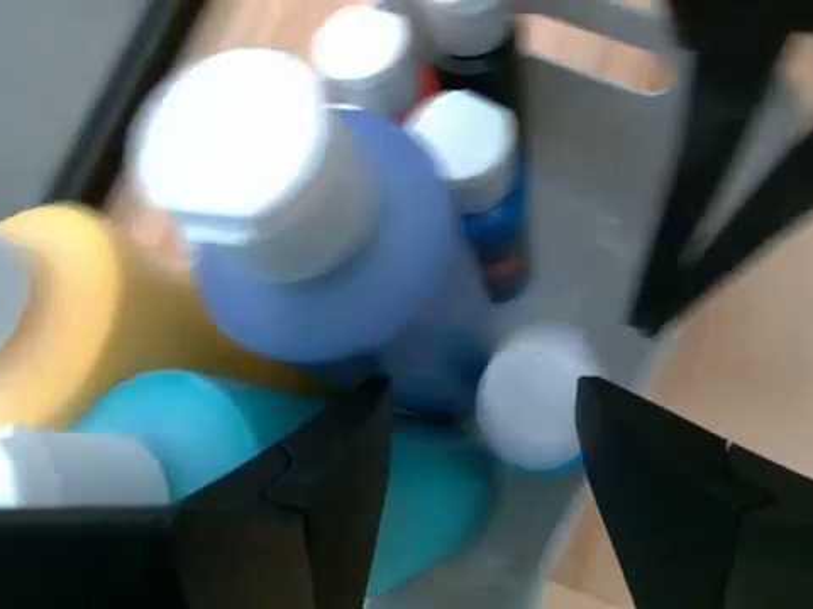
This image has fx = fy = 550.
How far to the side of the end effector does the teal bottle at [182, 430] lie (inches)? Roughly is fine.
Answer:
For the teal bottle at [182, 430]: 2 inches left.
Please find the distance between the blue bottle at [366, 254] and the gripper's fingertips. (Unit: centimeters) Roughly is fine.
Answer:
Distance is 4 centimeters.
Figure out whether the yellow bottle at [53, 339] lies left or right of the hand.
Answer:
That's left.
